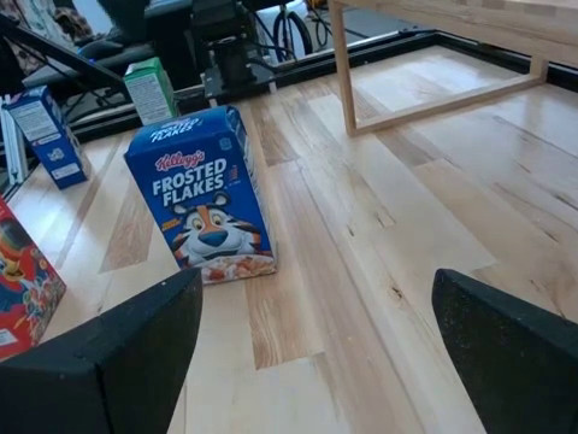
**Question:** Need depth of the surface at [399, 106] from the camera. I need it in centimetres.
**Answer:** around 52.2 centimetres

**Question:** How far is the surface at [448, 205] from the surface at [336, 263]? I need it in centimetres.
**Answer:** around 11.0 centimetres

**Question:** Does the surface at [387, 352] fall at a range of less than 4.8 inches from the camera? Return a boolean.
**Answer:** false

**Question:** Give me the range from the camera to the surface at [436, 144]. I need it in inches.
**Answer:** around 16.4 inches

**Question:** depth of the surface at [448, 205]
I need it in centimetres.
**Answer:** around 32.7 centimetres

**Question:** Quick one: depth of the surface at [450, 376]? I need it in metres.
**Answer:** around 0.206 metres

